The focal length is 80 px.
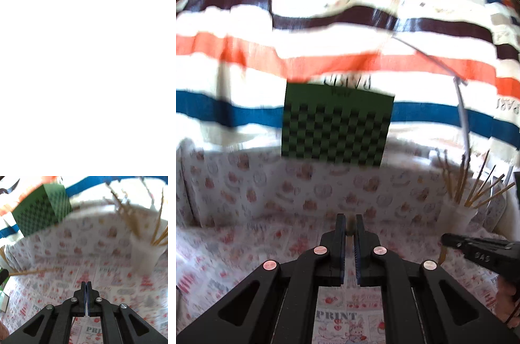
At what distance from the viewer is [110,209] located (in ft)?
0.573

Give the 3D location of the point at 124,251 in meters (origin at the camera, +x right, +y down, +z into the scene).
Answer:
(0.132, -0.030, 0.234)

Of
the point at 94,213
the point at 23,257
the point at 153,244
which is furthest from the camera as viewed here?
the point at 23,257

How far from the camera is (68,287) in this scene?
20.8cm

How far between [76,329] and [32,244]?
1.116 ft

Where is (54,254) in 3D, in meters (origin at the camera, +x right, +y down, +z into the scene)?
(-0.118, -0.021, 0.308)

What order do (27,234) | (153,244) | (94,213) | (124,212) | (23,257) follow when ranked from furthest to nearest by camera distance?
(23,257)
(27,234)
(94,213)
(124,212)
(153,244)

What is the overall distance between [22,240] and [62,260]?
0.224m

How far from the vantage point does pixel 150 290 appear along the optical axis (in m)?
0.136

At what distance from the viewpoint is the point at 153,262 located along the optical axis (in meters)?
0.132

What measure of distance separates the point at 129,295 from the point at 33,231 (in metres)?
0.336

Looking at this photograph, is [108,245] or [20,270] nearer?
[108,245]

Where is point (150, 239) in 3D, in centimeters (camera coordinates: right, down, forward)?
(19.5, -6.4, 16.8)

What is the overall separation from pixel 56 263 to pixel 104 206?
281 mm

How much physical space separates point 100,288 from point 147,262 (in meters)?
0.131

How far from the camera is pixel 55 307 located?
0.218 ft

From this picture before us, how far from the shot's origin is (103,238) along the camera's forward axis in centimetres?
22.1

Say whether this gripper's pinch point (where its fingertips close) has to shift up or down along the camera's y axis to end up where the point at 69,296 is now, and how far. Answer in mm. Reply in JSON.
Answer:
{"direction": "down", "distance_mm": 52}

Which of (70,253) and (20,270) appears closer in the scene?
(70,253)

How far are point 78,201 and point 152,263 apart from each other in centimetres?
31.5

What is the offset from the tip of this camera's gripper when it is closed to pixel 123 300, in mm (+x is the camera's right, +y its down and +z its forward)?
(84, 49, 18)

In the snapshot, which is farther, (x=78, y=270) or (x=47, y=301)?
(x=78, y=270)

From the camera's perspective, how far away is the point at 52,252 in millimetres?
300

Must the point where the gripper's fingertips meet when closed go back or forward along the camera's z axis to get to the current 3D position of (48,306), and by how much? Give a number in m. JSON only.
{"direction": "back", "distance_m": 0.065}

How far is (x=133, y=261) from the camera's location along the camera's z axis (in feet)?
0.608

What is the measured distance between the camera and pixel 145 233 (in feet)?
0.542

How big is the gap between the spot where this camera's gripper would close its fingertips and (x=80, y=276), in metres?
0.101
